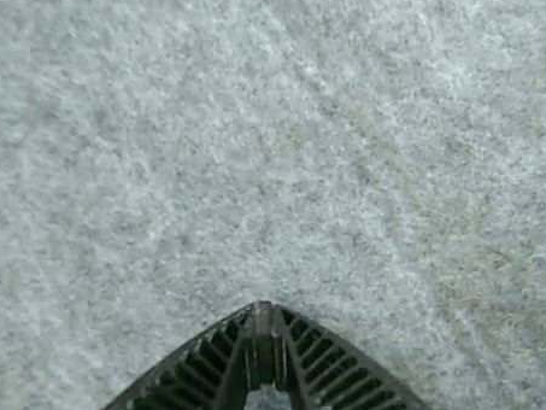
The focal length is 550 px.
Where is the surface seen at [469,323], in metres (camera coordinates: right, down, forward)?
(0.048, 0.029, 0.133)

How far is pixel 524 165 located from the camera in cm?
13.8

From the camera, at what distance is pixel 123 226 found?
130mm

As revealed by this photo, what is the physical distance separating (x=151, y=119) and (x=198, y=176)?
0.057 ft

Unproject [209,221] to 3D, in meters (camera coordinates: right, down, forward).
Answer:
(-0.015, 0.004, 0.132)

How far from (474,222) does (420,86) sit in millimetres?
37

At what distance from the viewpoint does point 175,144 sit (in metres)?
0.133

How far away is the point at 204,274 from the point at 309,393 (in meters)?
0.045

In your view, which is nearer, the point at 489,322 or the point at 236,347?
the point at 236,347

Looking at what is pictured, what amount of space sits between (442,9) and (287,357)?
96mm

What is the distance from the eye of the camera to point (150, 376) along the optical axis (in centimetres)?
9.9

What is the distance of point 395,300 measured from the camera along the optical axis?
13.2 centimetres

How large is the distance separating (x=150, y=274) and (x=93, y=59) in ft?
0.172

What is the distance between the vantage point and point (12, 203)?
0.425ft

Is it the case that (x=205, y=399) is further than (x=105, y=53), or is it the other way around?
(x=105, y=53)

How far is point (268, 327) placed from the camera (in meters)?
0.117

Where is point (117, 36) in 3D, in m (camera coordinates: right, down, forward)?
(-0.037, -0.040, 0.135)

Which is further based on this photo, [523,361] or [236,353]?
[523,361]

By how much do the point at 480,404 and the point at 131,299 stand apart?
0.287 feet

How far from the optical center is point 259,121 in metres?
0.135

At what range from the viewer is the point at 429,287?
0.437 feet
